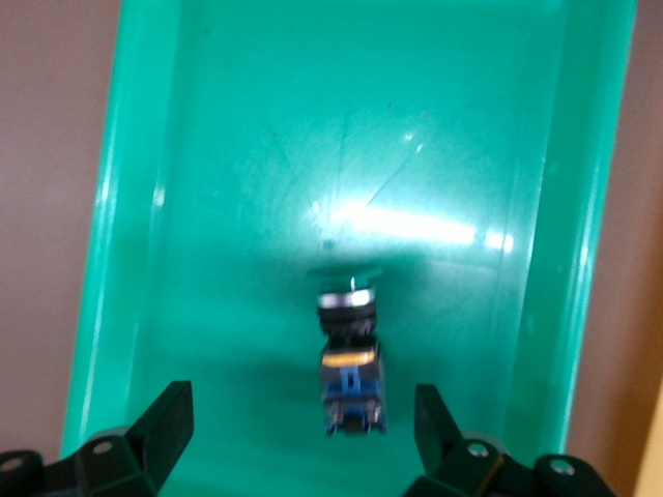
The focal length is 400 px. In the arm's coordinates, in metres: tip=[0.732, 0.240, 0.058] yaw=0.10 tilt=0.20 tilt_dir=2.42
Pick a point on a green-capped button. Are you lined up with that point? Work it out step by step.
Green-capped button: pixel (351, 357)
Spot straight below the gripper: (317, 379)
Error right in the image: about 0.016 m
Error up in the image: about 0.010 m
Image right, in the arm's axes = (cos(yaw), sin(yaw)) = (cos(0.10), sin(0.10)) = (0.995, 0.100)
Image up, in the arm's axes = (-sin(yaw), cos(yaw)) = (-0.100, 0.995)
Move = error right * image right + error up * image up = 0.016 * (0.995, 0.100) + 0.010 * (-0.100, 0.995) = (0.015, 0.012) m
New position = tip + move = (0.732, 0.240) + (0.015, 0.012) = (0.747, 0.252) m
Distance to move = sqrt(0.015^2 + 0.012^2) = 0.019 m
Lined up (within 0.02 m)? 0.019 < 0.02, so yes
